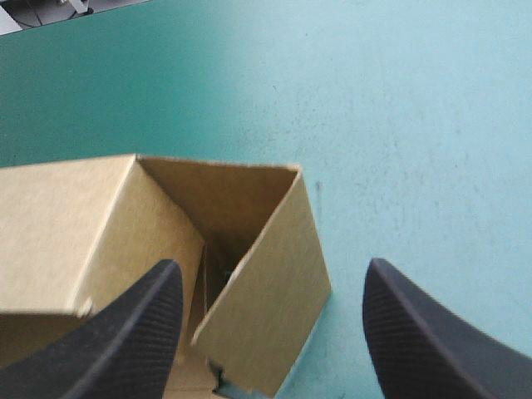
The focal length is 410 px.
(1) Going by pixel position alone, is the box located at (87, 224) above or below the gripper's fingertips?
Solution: Above
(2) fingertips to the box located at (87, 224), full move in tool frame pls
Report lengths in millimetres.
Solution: Left by 107 mm, then down by 38 mm, then forward by 116 mm
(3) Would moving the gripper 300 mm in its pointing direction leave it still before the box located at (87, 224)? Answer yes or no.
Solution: No
